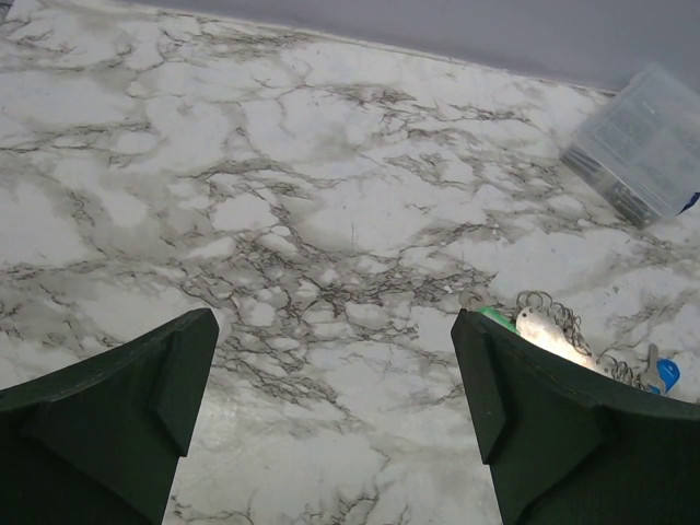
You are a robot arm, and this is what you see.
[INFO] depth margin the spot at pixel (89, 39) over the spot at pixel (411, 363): 7.5cm
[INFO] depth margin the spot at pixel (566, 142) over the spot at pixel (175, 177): 11.4cm
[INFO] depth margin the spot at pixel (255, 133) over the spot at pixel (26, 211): 7.5cm
